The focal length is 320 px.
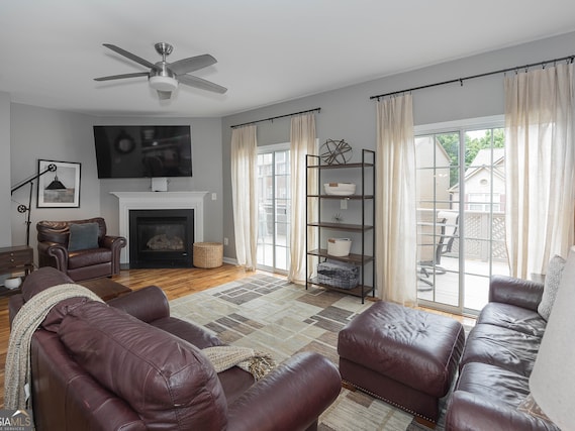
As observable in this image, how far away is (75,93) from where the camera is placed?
4.48 meters

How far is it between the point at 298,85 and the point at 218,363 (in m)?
3.65

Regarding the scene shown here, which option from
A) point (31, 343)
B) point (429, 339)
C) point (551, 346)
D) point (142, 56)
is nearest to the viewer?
point (551, 346)

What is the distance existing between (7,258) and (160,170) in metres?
2.53

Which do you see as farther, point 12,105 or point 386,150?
point 12,105

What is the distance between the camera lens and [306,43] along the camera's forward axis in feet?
9.93

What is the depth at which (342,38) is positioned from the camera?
293 centimetres

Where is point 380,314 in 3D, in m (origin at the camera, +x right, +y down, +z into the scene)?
(0.68, 0.73, 2.33)

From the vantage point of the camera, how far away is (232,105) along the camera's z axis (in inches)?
205

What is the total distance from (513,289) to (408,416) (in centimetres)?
137

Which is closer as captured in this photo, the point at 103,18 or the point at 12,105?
the point at 103,18

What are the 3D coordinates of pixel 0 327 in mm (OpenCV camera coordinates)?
(-2934, 1148, 3289)

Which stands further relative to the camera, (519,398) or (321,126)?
(321,126)

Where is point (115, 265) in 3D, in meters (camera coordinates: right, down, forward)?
(-2.69, 0.79, 5.02)

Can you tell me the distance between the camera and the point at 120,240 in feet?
16.6

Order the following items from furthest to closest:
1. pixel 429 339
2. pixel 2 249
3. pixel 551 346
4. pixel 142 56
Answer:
pixel 2 249 → pixel 142 56 → pixel 429 339 → pixel 551 346

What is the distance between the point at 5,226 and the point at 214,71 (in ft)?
12.0

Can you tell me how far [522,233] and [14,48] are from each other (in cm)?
522

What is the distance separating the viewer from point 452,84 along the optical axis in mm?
3398

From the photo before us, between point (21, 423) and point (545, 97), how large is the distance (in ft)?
14.1

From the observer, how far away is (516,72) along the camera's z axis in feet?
9.88

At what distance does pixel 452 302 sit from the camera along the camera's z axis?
3.62m

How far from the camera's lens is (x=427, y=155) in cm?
368
